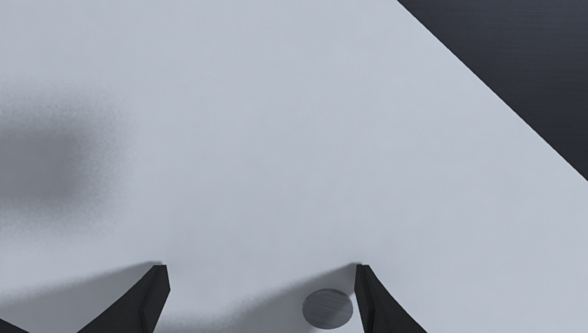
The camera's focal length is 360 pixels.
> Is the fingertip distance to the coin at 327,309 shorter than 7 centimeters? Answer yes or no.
yes
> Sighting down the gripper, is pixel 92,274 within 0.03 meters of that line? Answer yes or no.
no
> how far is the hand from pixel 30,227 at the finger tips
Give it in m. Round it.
0.10
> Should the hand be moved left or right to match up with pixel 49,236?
left
